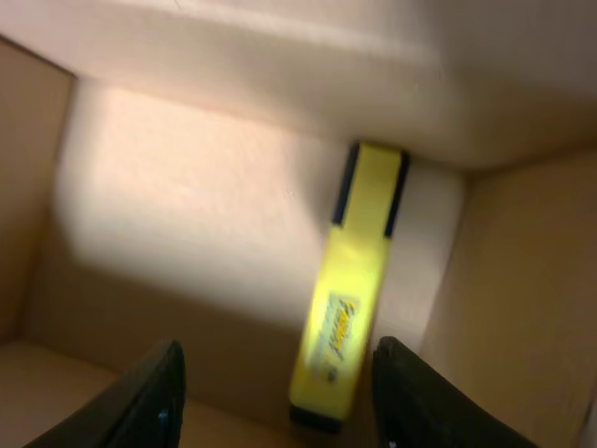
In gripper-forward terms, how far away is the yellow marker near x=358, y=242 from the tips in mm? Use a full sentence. In the gripper's forward direction, the gap from the tips to the yellow marker near x=358, y=242 measures 66 millimeters.
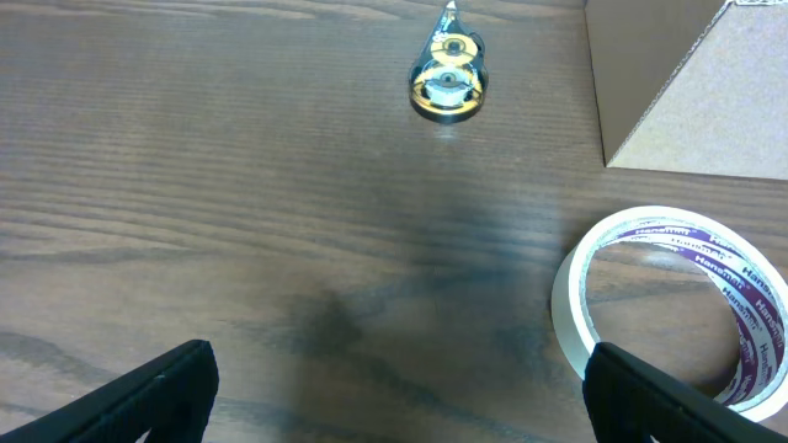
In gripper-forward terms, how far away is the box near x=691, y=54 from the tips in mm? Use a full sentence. In the gripper's forward direction, the gap from the tips to the box near x=691, y=54 measures 91 millimeters.
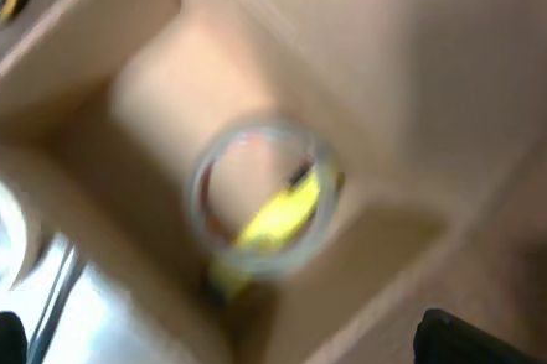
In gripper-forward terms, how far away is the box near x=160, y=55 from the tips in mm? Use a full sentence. In the gripper's forward direction, the gap from the tips to the box near x=160, y=55 measures 200 millimeters.
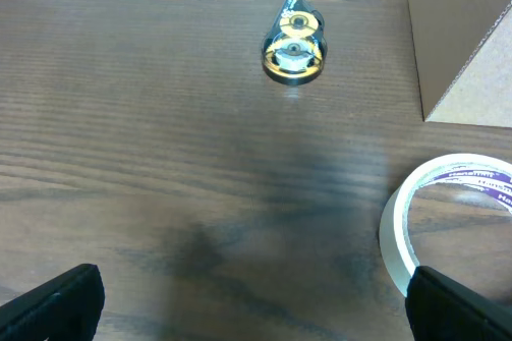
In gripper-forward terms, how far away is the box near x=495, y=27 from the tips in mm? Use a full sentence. In the gripper's forward direction, the gap from the tips to the box near x=495, y=27 measures 92 millimeters.
